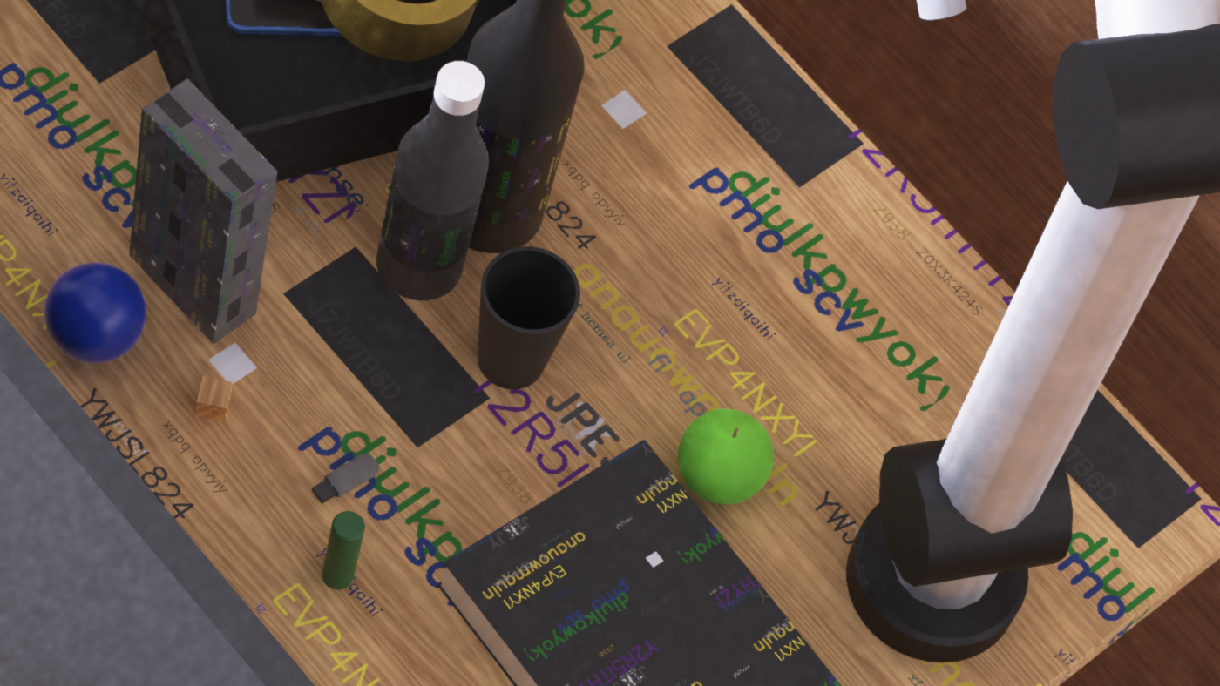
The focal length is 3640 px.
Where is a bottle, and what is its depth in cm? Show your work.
Location: (436, 191)
Opposite edges: (394, 171), (482, 190)
Size in the image = √((482 - 394)² + (190 - 171)²) = 90 px
True size ≈ 5.8 cm
Distance = focal length × true size / size in the image = 3640 × 5.8 / 90 = 234.6 cm
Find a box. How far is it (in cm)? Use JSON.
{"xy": [200, 210], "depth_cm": 232.1}
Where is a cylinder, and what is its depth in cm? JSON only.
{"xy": [342, 550], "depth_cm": 231.3}
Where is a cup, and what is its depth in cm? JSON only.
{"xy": [524, 314], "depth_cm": 245.8}
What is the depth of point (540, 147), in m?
2.392
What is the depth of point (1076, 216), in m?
2.011
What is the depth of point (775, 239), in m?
2.547
